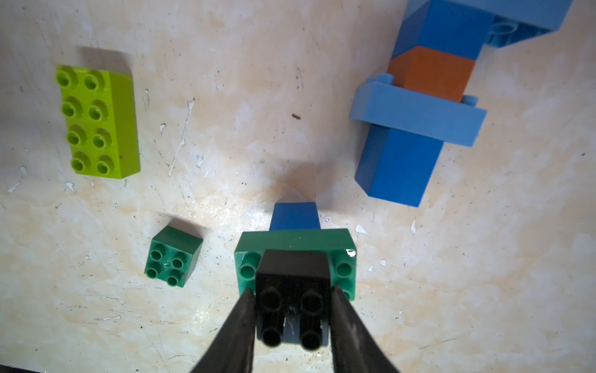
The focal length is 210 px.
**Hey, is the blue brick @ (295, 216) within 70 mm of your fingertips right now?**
Yes

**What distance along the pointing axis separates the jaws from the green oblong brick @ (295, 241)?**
2.2 cm

